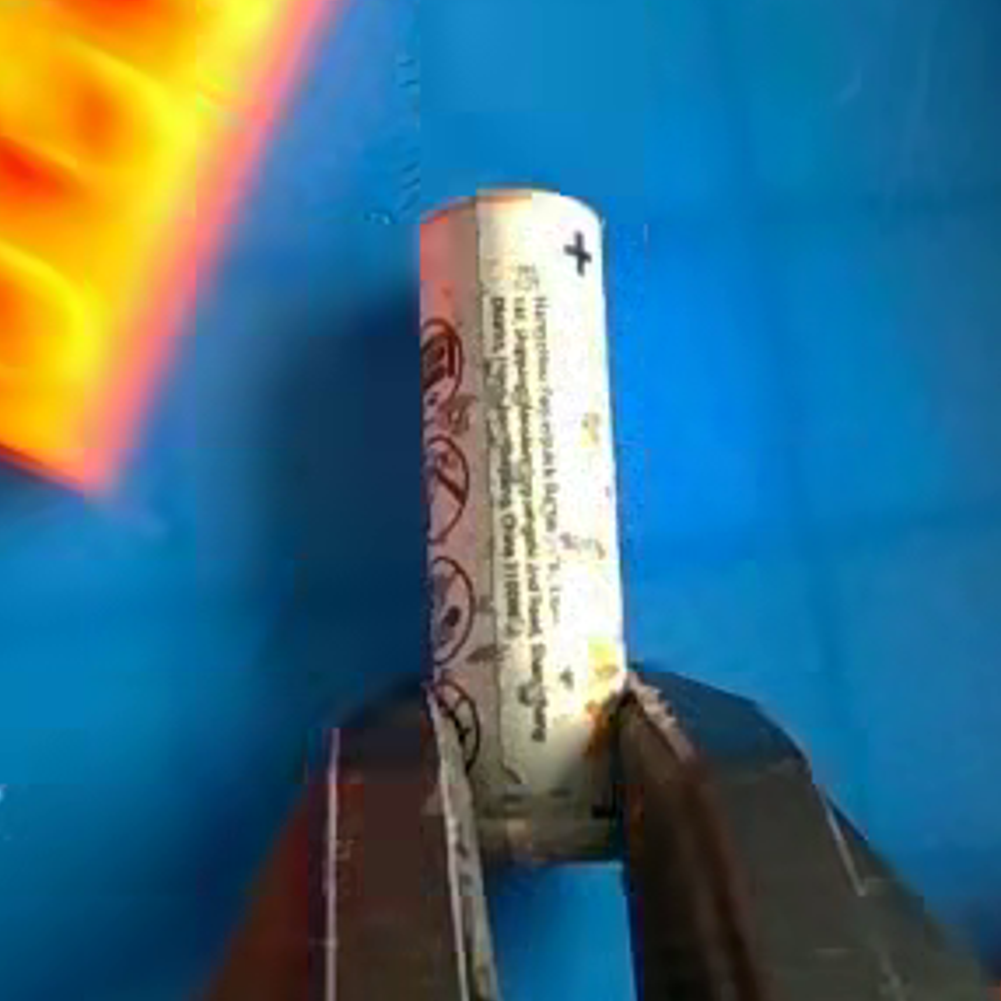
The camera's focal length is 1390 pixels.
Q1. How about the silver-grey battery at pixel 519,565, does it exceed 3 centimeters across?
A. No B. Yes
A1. A.

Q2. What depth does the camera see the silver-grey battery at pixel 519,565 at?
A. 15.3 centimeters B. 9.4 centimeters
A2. B.

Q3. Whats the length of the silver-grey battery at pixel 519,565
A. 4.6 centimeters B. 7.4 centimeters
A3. A.

